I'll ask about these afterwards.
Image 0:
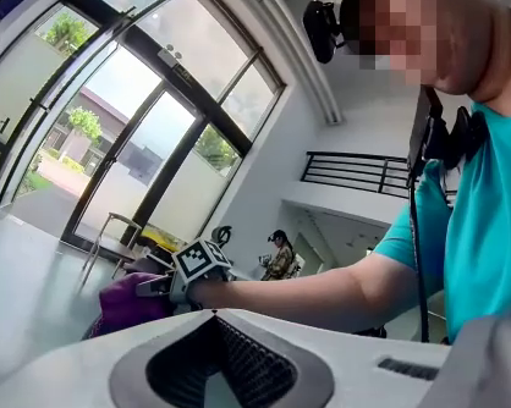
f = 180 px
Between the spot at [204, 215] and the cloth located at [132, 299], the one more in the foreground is the cloth located at [132, 299].
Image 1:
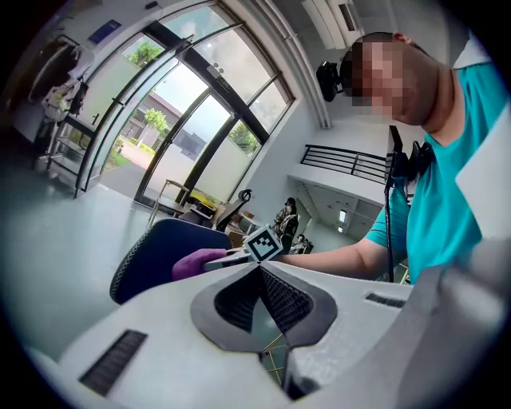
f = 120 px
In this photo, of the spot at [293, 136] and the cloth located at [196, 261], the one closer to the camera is the cloth located at [196, 261].
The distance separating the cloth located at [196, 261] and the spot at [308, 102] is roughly 461 centimeters.
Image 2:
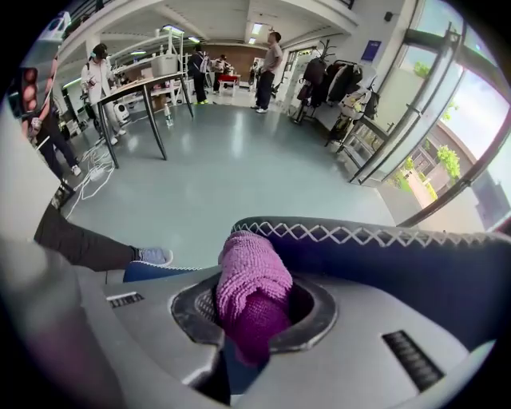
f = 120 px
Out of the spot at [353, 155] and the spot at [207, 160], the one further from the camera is the spot at [353, 155].
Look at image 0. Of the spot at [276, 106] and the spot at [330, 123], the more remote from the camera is the spot at [330, 123].
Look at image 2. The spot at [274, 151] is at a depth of 139 centimeters.
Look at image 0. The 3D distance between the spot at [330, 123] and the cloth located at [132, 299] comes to 497 centimeters.
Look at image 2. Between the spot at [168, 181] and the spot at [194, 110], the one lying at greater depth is the spot at [194, 110].
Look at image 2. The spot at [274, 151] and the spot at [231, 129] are 71 centimeters apart.
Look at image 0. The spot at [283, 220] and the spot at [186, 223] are 203 centimeters apart.
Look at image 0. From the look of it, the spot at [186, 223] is 266 centimeters from the camera.
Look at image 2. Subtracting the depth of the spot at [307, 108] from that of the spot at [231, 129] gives -51 centimeters.
